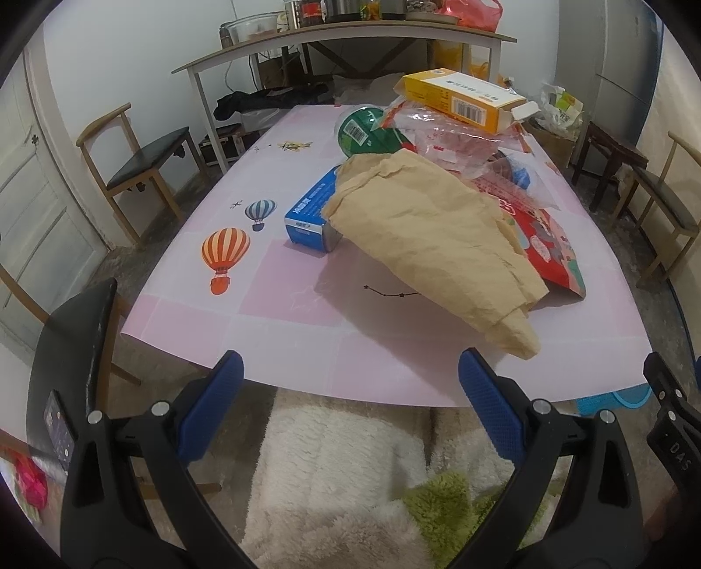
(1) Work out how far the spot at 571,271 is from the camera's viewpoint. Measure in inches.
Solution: 7.7 inches
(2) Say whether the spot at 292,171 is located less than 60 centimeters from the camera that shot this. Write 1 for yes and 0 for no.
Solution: 1
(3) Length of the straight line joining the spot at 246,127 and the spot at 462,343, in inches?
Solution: 48.7 inches
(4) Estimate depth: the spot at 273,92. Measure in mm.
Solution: 973 millimeters
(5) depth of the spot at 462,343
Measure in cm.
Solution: 19.0 centimeters
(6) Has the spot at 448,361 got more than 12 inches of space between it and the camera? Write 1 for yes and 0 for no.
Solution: 0
